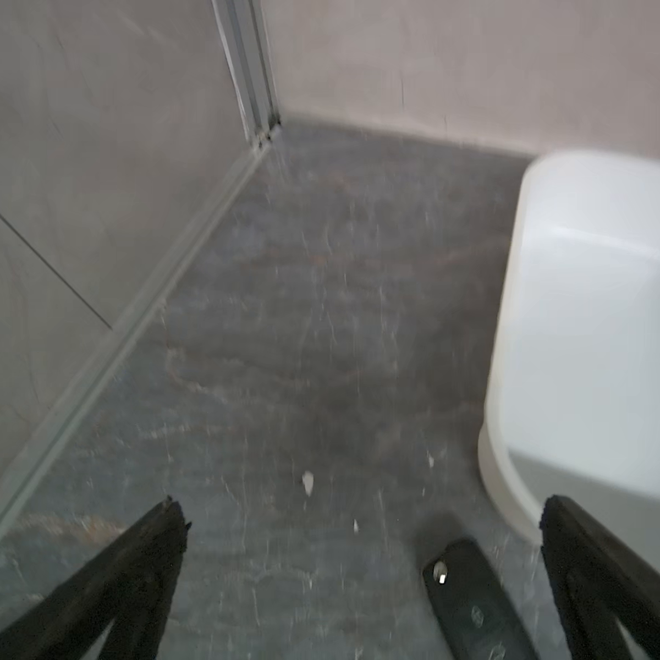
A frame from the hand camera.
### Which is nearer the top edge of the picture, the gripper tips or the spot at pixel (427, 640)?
the gripper tips

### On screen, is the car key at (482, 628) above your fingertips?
no

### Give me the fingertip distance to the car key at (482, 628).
~117 mm

